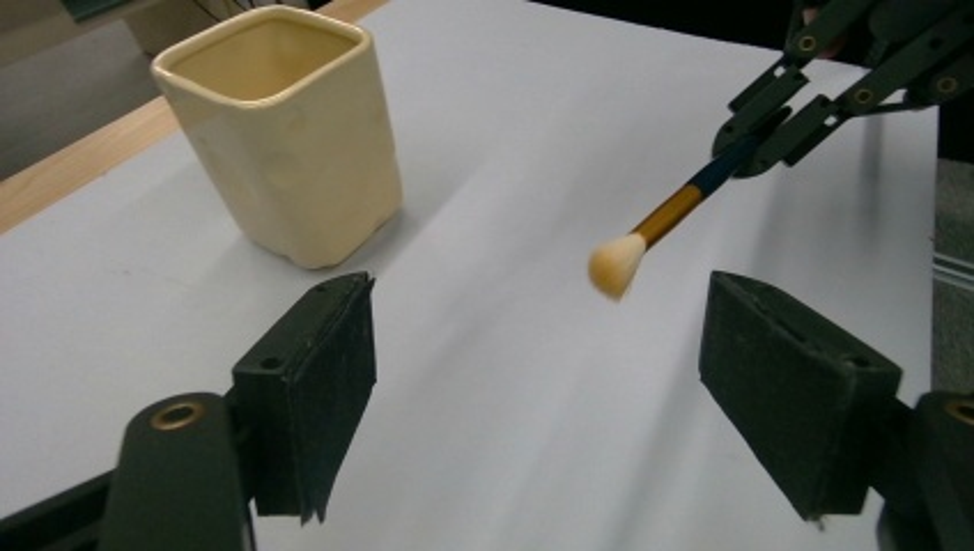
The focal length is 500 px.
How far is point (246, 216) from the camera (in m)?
0.271
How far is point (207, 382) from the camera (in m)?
0.242
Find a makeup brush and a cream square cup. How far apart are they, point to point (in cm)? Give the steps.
Makeup brush: at (614, 262), depth ≈ 11.4 cm
Cream square cup: at (269, 81), depth ≈ 27.8 cm
Offset in the image plane ≈ 18.4 cm
Depth offset = 27.8 - 11.4 = 16.4 cm
Straight-line distance = √(offset in the image plane² + depth offset²) = √(18.4² + 16.4²) = 24.6 cm
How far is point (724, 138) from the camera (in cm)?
18.5
